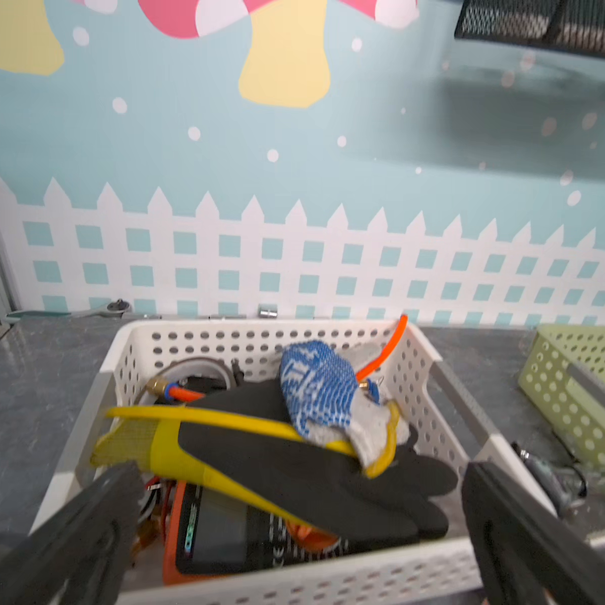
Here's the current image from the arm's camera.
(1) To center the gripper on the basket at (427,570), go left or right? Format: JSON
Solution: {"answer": "right"}
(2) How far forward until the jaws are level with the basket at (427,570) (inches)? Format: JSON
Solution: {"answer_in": 1.9}
